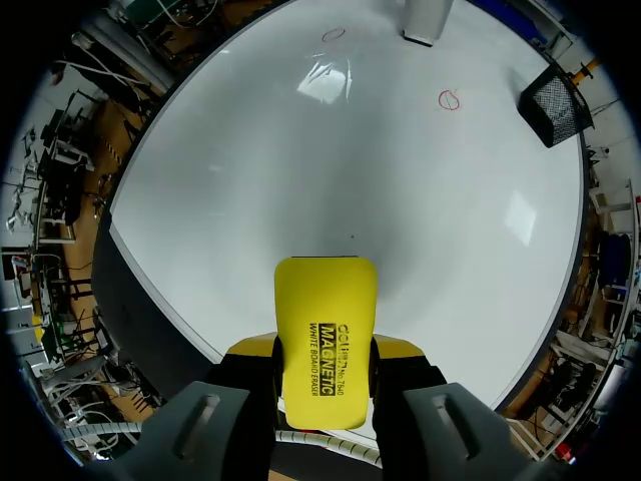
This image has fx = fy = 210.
Behind point column 476, row 259, at a greater camera distance, sits point column 194, row 161, by 24 mm.
The camera sees point column 177, row 114 at a depth of 177 mm.
Of the two, point column 157, row 290 and the eraser @ column 326, row 342, the farther is point column 157, row 290.
In camera coordinates, point column 195, row 121 has a depth of 173 mm.
Seen from the camera, point column 280, row 229 lies at a depth of 162 mm.
